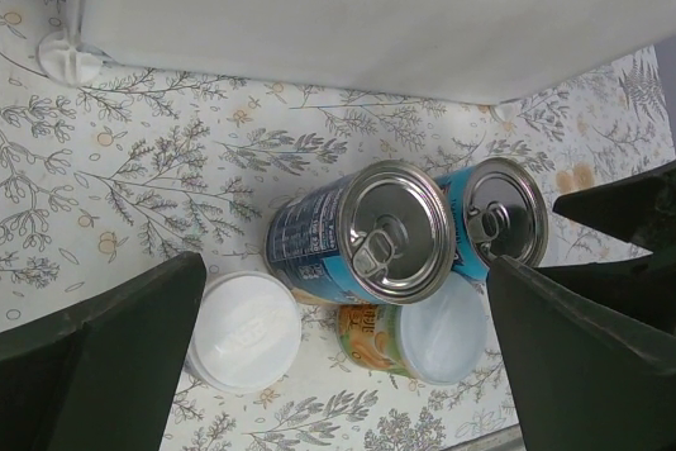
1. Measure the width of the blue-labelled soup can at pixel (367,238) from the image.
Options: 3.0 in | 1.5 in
3.0 in
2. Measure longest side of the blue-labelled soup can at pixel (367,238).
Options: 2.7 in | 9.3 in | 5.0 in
5.0 in
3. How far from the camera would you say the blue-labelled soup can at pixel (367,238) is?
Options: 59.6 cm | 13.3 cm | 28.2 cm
28.2 cm
